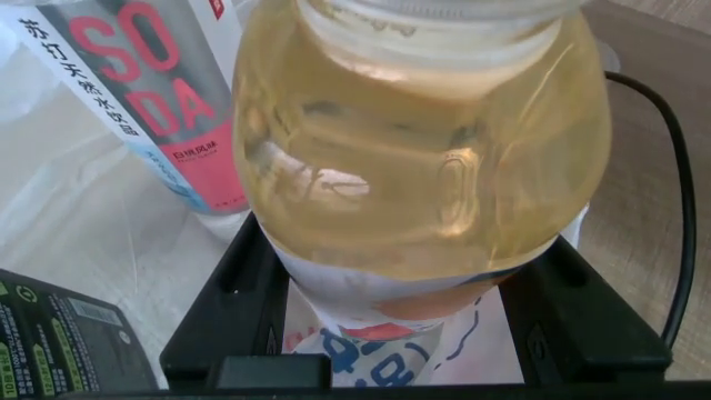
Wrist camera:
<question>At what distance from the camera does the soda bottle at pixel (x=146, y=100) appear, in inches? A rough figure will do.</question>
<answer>~4 in</answer>
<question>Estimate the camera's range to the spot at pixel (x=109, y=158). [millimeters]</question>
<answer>~223 mm</answer>
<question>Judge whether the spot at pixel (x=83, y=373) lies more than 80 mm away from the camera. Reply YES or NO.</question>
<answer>YES</answer>
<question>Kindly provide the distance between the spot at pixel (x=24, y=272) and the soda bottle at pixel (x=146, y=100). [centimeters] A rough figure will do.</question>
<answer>~16 cm</answer>
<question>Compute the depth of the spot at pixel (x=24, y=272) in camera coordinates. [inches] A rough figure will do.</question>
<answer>~8 in</answer>
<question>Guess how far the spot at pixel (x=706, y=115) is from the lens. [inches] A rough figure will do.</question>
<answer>~9 in</answer>
